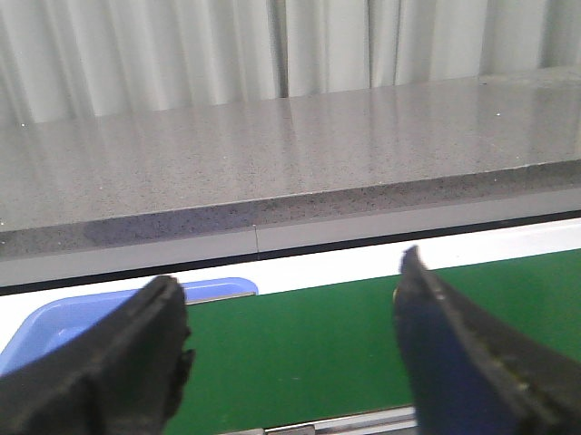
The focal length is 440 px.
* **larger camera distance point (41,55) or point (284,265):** Point (41,55).
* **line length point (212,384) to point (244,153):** 20 in.
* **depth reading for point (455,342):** 3 in.
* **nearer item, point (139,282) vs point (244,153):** Point (139,282).
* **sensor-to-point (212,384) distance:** 14 in.
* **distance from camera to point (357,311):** 16 in.
